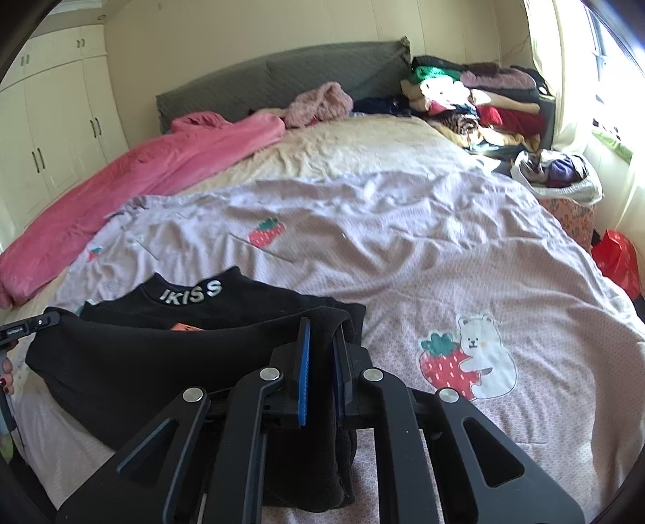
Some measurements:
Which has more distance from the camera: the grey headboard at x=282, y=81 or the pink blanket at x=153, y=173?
The grey headboard is more distant.
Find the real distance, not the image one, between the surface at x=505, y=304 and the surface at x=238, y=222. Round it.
My estimate is 40 centimetres.
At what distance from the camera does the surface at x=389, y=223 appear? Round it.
About 33 centimetres.
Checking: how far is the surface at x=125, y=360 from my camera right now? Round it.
About 14 centimetres from the camera.
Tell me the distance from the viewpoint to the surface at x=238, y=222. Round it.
Around 40 centimetres.
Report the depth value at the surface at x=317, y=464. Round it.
Its depth is about 9 centimetres.
